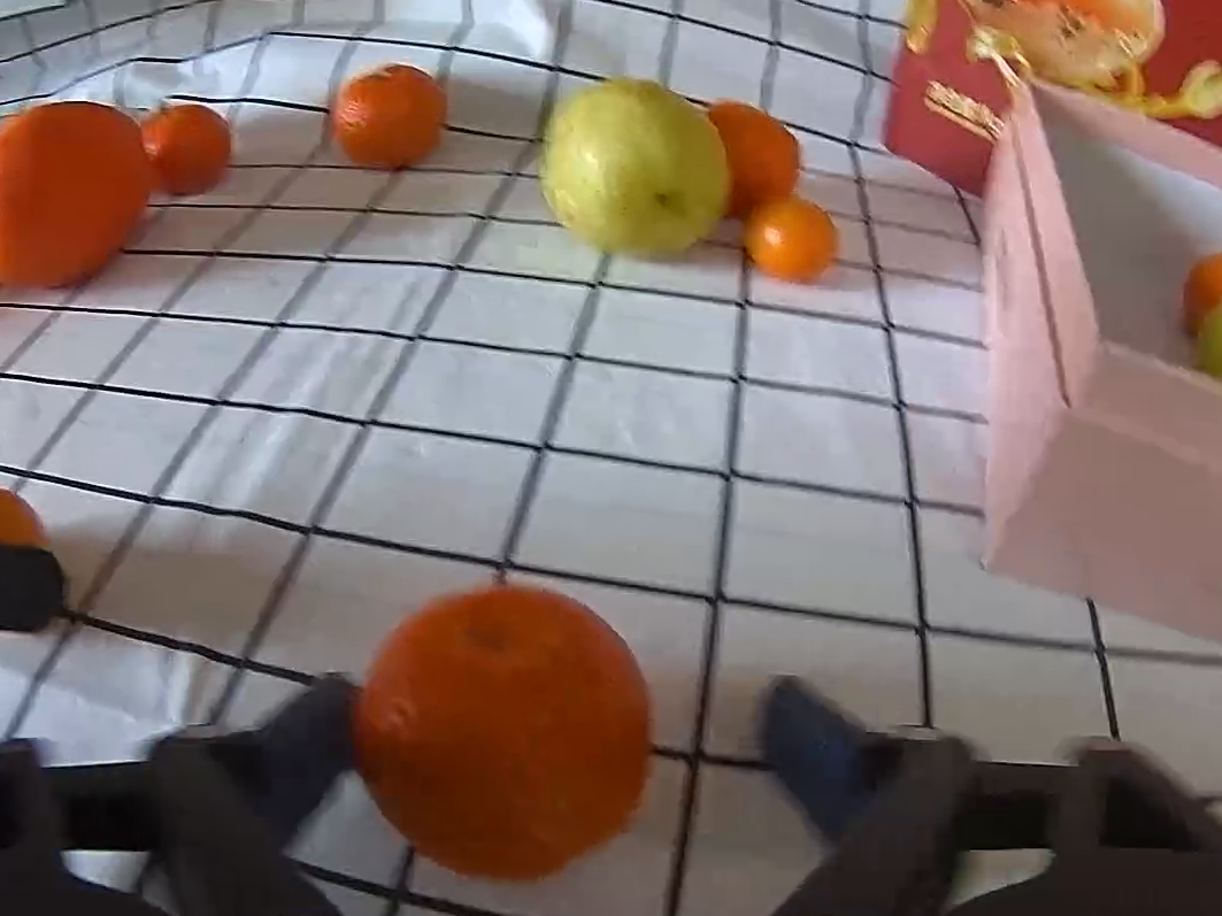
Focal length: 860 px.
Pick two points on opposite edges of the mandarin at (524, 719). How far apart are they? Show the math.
Real size ≈ 4.1 cm
Edges: (379, 804), (634, 655)
Apparent size = √((634 − 379)² + (804 − 655)²) = 295 px
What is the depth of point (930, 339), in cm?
25.5
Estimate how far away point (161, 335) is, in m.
0.258
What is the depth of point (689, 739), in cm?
16.0
